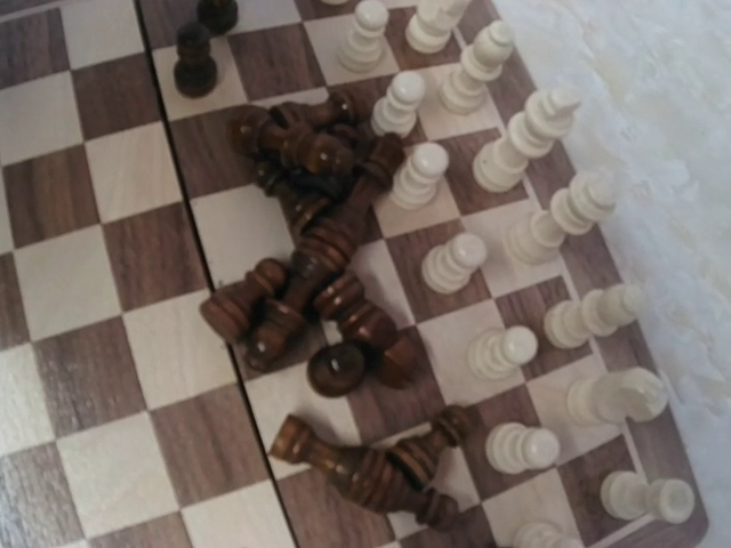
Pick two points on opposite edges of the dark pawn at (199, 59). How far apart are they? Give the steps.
Actual size ≈ 1.1 cm
Opposite edges: (178, 59), (213, 59)
Size in the image = 213 - 178 = 35 px
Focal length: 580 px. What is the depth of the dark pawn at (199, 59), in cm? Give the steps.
Depth = focal length · actual size / size in the image = 580 · 1.1 / 35 = 18.2 cm
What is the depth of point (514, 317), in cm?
19.7
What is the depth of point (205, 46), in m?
0.175
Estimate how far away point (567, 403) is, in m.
0.191
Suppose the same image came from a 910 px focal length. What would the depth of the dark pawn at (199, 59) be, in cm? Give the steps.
Depth = focal length · actual size / size in the image = 910 · 1.1 / 35 = 28.6 cm
